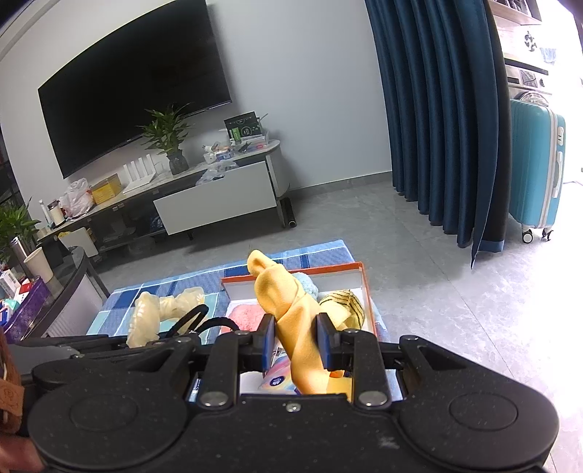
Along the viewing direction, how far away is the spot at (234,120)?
1400mm
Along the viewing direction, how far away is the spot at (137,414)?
45mm
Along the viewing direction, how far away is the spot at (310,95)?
1416mm
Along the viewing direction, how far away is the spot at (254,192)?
1253mm
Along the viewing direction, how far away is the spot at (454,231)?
1093mm
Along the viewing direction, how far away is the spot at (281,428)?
48mm
